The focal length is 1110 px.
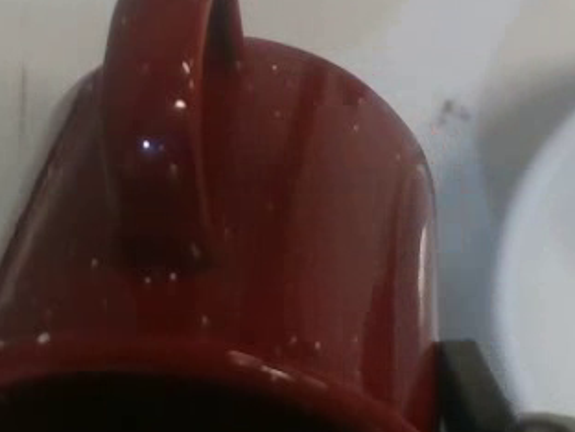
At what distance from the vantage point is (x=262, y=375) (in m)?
0.13

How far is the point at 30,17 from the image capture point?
15.59 inches

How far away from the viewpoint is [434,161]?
1.261 ft

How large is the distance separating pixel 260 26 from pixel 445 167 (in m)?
0.08

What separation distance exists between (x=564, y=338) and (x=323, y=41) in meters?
0.13

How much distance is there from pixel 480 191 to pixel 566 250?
0.04m

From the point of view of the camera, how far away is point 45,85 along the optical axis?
397 mm

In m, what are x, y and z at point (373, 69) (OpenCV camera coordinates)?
(0.029, -0.050, 0.384)

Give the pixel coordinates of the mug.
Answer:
(207, 333)

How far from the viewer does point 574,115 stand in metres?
0.33

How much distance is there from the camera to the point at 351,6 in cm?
38.3

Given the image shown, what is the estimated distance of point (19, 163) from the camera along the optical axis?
401 millimetres

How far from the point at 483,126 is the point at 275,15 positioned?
0.08 m

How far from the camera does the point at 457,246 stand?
384 mm

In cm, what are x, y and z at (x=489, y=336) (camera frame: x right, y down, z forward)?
(6.7, 4.1, 37.9)
